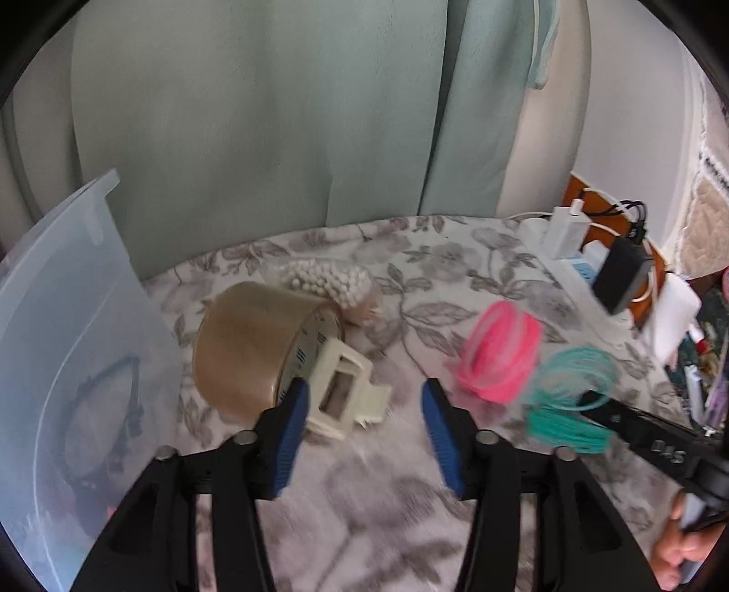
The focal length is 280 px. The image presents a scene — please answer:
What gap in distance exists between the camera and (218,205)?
23.9cm

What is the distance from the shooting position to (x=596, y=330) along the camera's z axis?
0.631 feet

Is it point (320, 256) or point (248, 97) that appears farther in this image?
point (320, 256)

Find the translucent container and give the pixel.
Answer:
[59, 319]

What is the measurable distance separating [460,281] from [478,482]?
20.5 centimetres

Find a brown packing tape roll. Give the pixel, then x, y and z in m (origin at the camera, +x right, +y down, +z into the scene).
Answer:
(242,346), at (-0.054, 0.018, 0.120)

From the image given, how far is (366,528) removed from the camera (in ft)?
0.394

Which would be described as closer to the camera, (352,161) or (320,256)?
(352,161)

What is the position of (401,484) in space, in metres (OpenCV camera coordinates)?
(0.024, 0.102, 0.137)

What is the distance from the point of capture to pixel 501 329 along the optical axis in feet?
0.449

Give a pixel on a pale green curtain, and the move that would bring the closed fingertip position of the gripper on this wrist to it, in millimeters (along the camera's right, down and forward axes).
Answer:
(274, 137), offset (-77, -187, 77)

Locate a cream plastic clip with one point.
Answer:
(342,387)

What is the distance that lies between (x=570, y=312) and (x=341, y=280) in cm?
22.0

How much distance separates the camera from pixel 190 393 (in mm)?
180

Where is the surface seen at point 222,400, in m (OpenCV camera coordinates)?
(-0.070, 0.047, 0.124)

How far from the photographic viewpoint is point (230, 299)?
13.1 centimetres

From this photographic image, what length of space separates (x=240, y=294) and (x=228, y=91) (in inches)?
7.04

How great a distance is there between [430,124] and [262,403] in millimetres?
254

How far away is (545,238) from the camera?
23.7cm

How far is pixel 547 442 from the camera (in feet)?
0.452

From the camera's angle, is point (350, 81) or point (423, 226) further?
point (423, 226)

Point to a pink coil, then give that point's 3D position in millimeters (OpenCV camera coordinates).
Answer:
(501, 355), at (73, 25, 130)
